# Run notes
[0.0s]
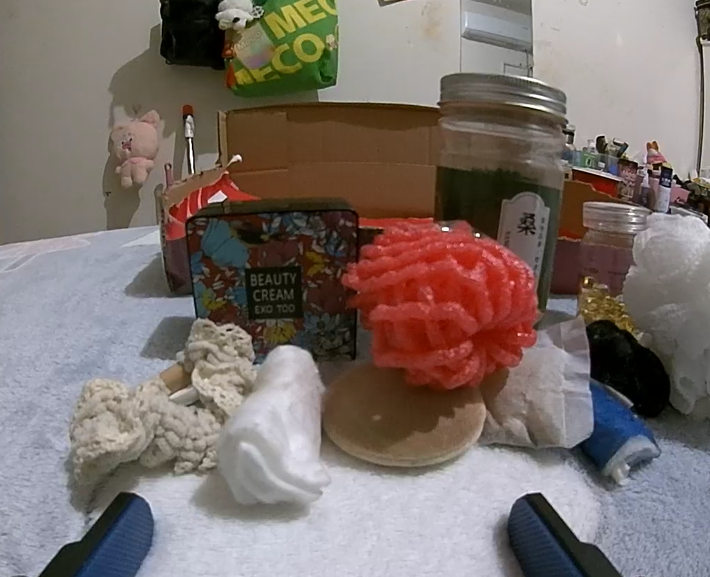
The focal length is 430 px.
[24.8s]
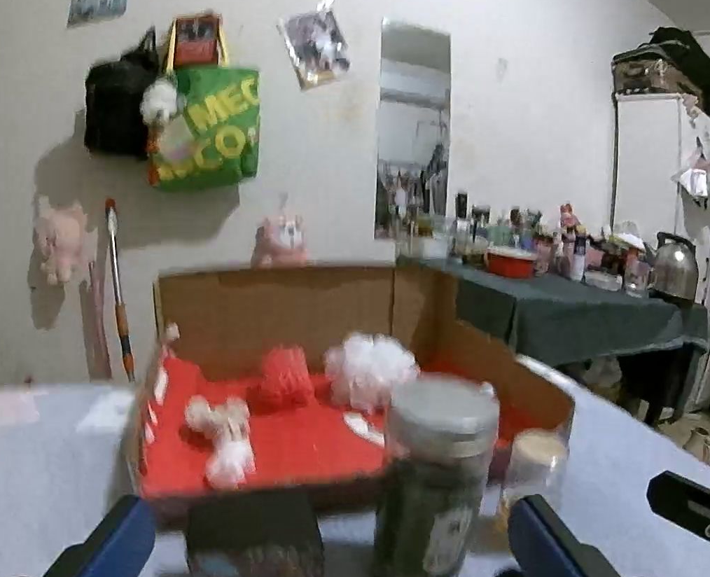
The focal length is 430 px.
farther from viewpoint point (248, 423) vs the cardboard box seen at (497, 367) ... The cardboard box seen at (497, 367)
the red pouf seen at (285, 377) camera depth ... 41.5 cm
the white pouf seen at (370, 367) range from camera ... 42.9 cm
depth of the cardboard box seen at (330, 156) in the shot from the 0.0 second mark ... 48.0 cm
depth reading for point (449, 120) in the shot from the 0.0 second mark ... 16.8 cm
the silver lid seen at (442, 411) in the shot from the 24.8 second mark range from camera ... 18.9 cm
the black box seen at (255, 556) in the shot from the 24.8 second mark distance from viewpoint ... 16.7 cm
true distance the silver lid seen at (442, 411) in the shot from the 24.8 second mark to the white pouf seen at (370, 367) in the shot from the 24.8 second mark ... 24.3 cm
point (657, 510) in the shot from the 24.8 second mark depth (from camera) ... 12.4 cm
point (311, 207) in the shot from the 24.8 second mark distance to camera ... 146.1 cm
